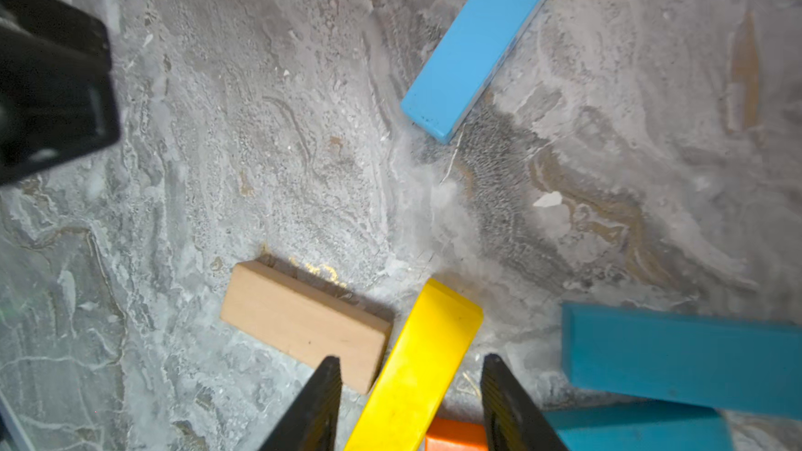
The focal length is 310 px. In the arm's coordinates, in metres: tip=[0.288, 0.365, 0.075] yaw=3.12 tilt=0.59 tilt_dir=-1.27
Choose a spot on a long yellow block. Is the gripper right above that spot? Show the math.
Long yellow block: at (433, 343)
Where the gripper would land: (436, 328)
Offset right in the image ≈ -0.002 m
Offset up in the image ≈ -0.006 m
Image right, in the arm's axes = (cos(yaw), sin(yaw)) = (cos(3.12), sin(3.12)) = (-1.000, 0.022)
Image up, in the arm's axes = (-sin(yaw), cos(yaw)) = (-0.022, -1.000)
Move = offset right * image right + offset up * image up = -0.002 * (-1.000, 0.022) + (-0.006) * (-0.022, -1.000) = (0.002, 0.006) m
Target = tip + move = (0.288, 0.365) + (0.002, 0.006) = (0.290, 0.371) m
Distance to move = sqrt(0.002^2 + 0.006^2) = 0.006 m
Lined up (within 0.02 m)? 0.006 < 0.02, so yes
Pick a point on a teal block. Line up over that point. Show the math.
Teal block: at (653, 438)
Where the gripper would land: (436, 328)
Offset right in the image ≈ 0.086 m
Offset up in the image ≈ -0.035 m
Image right, in the arm's axes = (cos(yaw), sin(yaw)) = (cos(3.12), sin(3.12)) = (-1.000, 0.022)
Image up, in the arm's axes = (-sin(yaw), cos(yaw)) = (-0.022, -1.000)
Move = offset right * image right + offset up * image up = 0.086 * (-1.000, 0.022) + (-0.035) * (-0.022, -1.000) = (-0.085, 0.037) m
Target = tip + move = (0.288, 0.365) + (-0.085, 0.037) = (0.203, 0.402) m
Distance to move = sqrt((-0.085)^2 + 0.037^2) = 0.093 m
Already lined up (within 0.02 m)? 0.093 >= 0.02, so no
